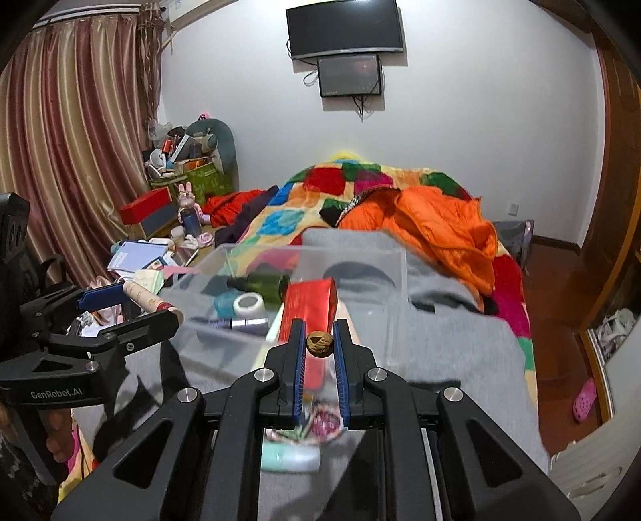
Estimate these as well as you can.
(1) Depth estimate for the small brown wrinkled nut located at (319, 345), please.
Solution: 0.113 metres
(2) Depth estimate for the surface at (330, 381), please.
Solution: 0.186 metres
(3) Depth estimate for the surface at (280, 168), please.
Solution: 1.812 metres
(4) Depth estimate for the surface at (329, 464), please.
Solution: 0.150 metres
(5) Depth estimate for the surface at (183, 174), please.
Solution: 1.511 metres
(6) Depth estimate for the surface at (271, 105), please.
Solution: 1.514 metres
